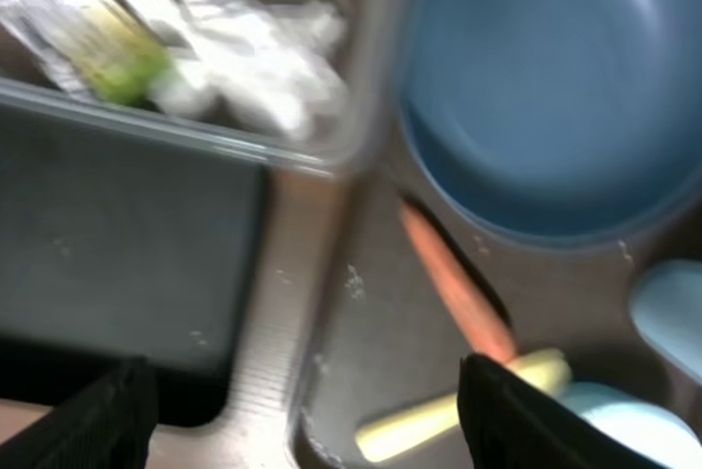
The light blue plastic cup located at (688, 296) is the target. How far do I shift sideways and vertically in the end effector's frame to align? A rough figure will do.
24 centimetres to the right, 9 centimetres down
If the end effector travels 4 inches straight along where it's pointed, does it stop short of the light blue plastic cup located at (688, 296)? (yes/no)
yes
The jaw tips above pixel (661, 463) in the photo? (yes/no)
yes
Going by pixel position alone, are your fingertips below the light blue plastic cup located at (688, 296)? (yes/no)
yes
